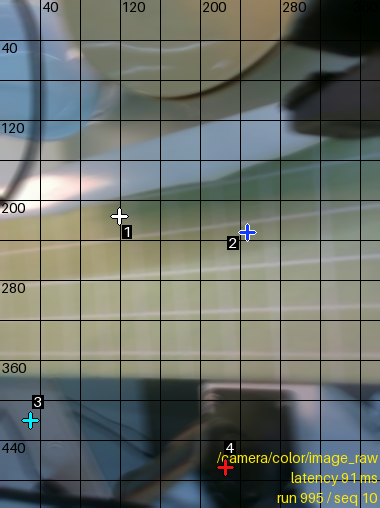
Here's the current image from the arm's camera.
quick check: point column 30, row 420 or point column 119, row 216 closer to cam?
point column 119, row 216
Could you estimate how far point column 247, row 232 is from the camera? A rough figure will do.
437mm
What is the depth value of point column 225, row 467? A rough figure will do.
328mm
